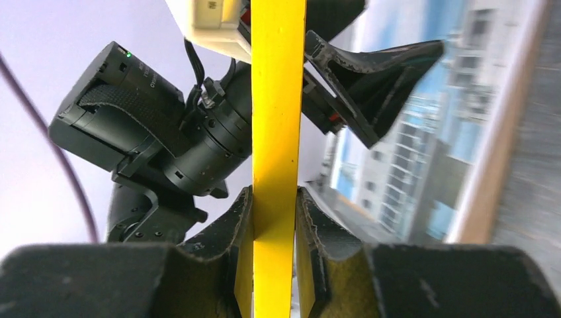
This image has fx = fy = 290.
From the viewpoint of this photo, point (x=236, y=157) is 8.3 in away.
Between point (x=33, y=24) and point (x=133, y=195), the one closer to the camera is point (x=133, y=195).
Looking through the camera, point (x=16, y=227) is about 22.5 in away.
